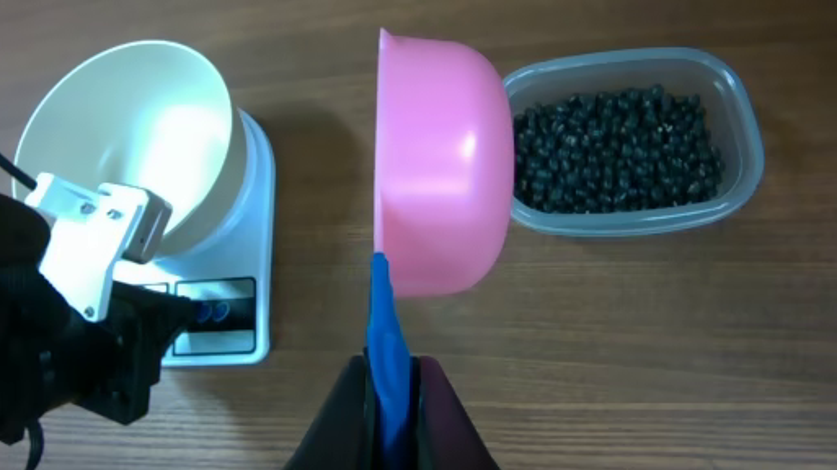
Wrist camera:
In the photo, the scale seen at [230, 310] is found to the left of the gripper.
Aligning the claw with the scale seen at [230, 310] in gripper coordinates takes 12.3 cm left and 17.4 cm down.
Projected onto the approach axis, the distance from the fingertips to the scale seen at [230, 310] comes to 24.6 cm.
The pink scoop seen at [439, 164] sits 4.4 cm from the gripper's fingertips.
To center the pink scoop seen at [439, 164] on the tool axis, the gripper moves 0.9 cm right and 3.0 cm up.
